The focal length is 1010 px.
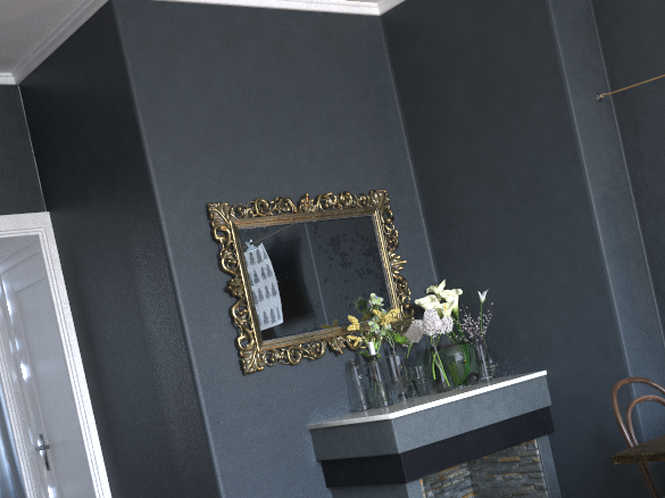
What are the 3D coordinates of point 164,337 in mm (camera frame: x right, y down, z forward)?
(-736, 391, 4510)

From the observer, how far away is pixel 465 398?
441 centimetres

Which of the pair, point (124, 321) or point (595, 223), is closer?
point (595, 223)

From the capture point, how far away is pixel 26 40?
16.3 feet

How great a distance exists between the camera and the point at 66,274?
5.24 meters

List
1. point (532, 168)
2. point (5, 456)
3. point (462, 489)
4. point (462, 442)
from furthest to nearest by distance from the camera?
1. point (5, 456)
2. point (462, 489)
3. point (532, 168)
4. point (462, 442)

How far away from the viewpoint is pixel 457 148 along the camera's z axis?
506 cm

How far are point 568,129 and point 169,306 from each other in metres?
1.92

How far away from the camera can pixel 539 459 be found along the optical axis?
4.68m

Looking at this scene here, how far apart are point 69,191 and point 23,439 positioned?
1686 millimetres

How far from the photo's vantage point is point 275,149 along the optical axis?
485 cm

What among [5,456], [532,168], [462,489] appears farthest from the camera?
[5,456]

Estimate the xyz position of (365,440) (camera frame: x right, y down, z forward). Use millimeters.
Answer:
(140, 823, 4295)

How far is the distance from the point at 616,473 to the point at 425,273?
144 cm

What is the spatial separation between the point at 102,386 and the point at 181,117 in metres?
1.42

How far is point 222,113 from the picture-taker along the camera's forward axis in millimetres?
4712

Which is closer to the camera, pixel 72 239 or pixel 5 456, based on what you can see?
pixel 72 239

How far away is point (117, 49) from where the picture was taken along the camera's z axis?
4.52 meters

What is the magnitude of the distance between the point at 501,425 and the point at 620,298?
2.59 feet

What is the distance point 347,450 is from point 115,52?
6.54ft

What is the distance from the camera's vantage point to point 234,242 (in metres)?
4.56

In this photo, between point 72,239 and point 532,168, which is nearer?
point 532,168

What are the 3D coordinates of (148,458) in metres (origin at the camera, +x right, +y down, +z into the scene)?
(-0.86, 0.99, 4.78)
